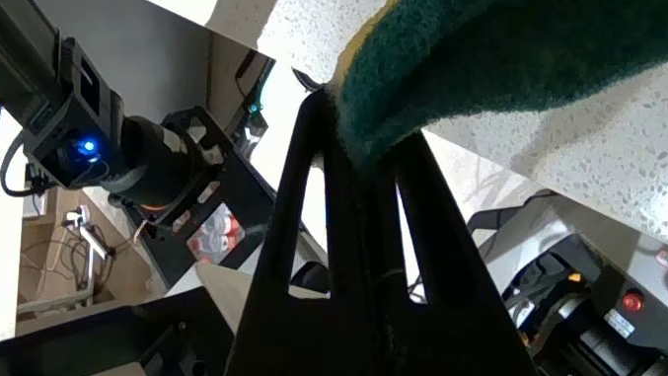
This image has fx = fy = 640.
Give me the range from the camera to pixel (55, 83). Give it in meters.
approximately 0.502m
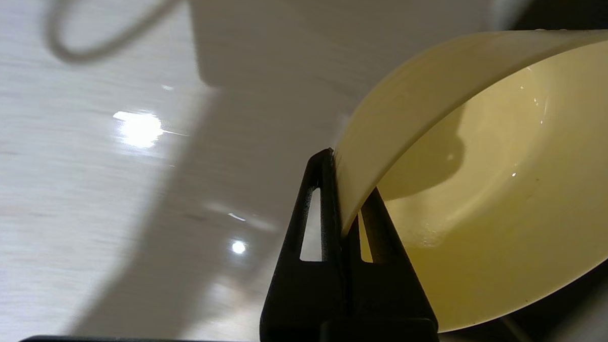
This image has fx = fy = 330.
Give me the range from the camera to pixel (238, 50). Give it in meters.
approximately 0.214m
